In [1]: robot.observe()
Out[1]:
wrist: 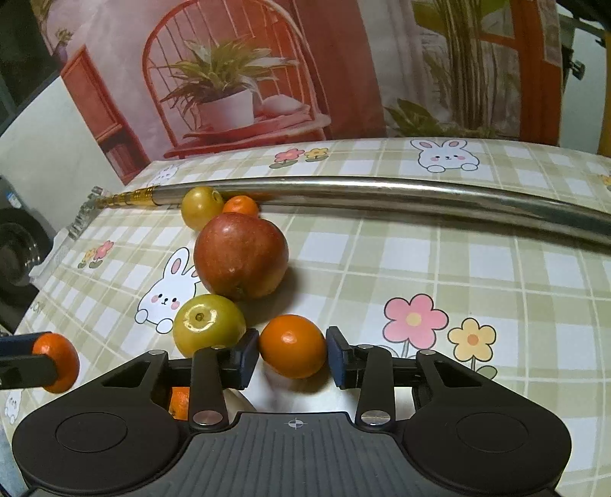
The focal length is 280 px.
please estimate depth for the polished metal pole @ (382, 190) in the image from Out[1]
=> 21.6 centimeters
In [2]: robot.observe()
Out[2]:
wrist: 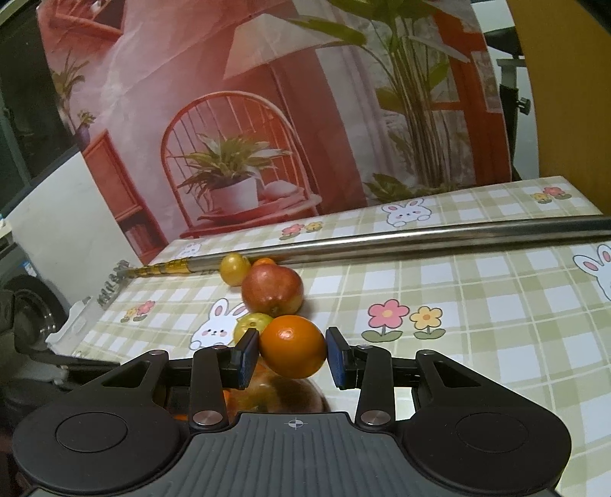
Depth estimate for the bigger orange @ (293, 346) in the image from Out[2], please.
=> 12.7 centimeters
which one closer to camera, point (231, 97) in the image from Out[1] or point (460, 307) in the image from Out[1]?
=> point (460, 307) in the image from Out[1]
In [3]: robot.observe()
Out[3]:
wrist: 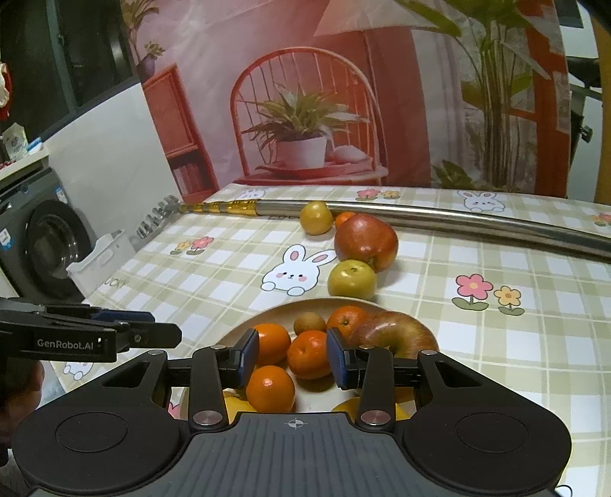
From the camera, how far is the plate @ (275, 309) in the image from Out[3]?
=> 26.1 centimeters
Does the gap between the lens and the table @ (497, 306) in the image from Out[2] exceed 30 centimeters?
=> no
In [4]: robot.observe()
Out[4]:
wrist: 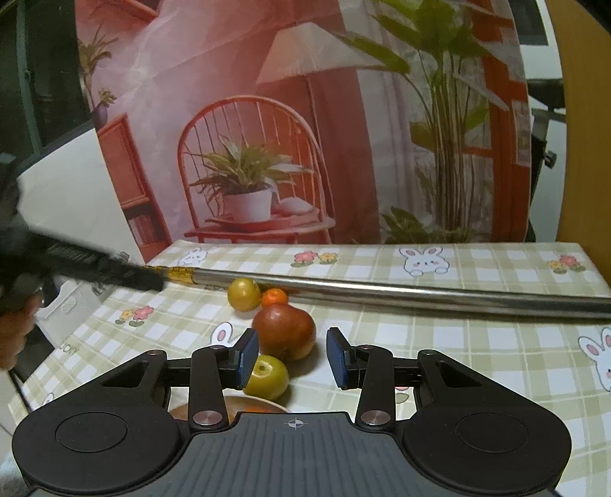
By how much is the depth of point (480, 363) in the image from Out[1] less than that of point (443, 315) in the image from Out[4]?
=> 17.1 centimeters
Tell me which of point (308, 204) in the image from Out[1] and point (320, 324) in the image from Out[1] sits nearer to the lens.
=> point (320, 324) in the image from Out[1]
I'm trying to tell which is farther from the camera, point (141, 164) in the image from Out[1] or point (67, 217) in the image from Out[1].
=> point (67, 217) in the image from Out[1]
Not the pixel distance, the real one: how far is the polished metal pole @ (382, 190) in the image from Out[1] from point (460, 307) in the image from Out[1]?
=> 11.0 centimeters
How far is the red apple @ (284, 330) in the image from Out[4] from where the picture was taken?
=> 27.8 centimeters
